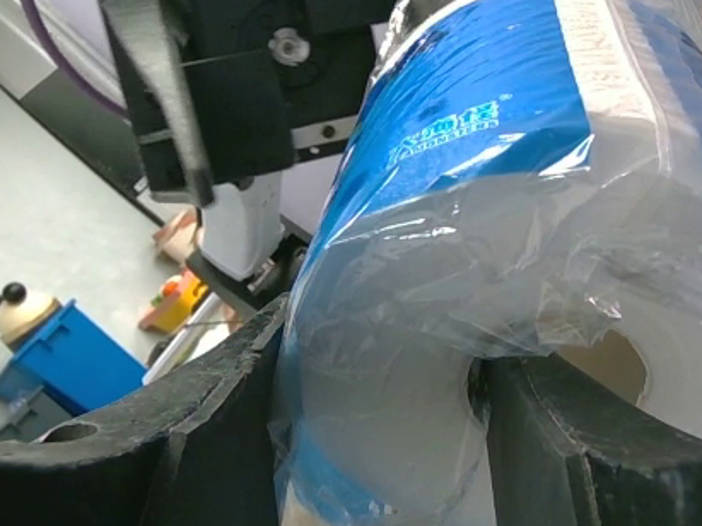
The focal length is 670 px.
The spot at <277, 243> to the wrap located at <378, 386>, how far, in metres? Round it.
The 3D distance between the spot at <277, 243> and the wrap located at <378, 386> comes to 0.51 m.

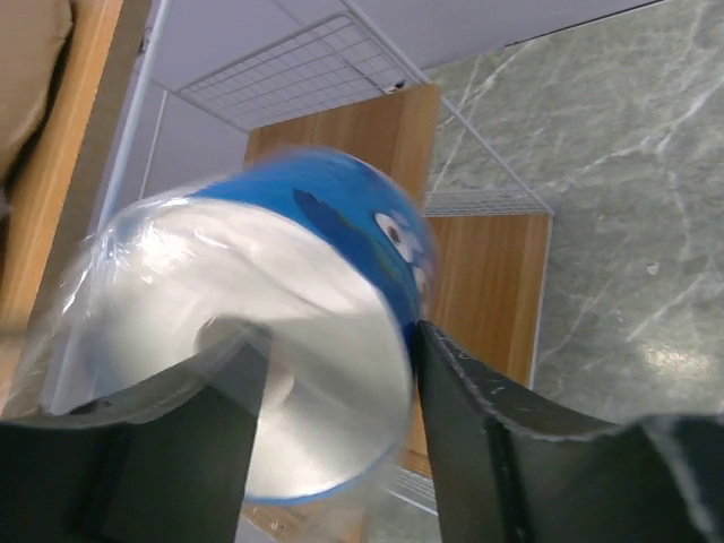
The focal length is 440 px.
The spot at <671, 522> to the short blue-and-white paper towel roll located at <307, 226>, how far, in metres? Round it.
The 3D distance between the spot at <671, 522> and the short blue-and-white paper towel roll located at <307, 226> comes to 0.10 m.

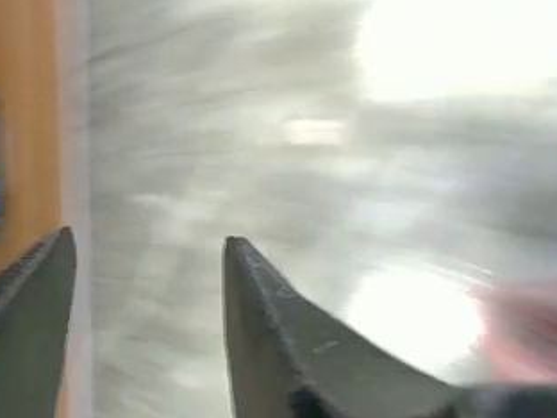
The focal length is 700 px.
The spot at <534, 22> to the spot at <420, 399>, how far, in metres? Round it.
The 3D distance between the spot at <534, 22> and the spot at <420, 399> comes to 0.15 m.

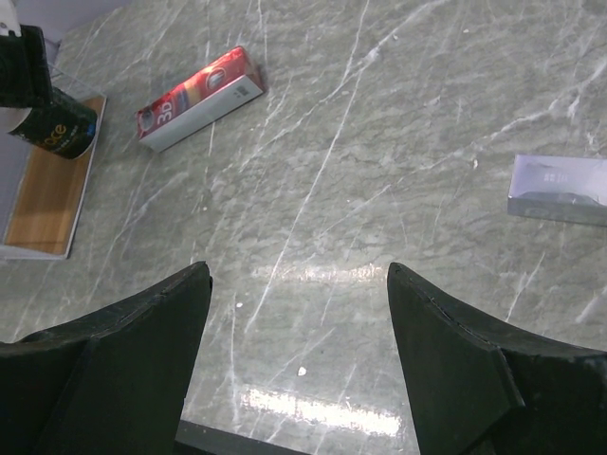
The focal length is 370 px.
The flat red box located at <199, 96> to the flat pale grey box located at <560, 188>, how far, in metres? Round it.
The 3D distance between the flat red box located at <199, 96> and the flat pale grey box located at <560, 188> comes to 0.43 m.

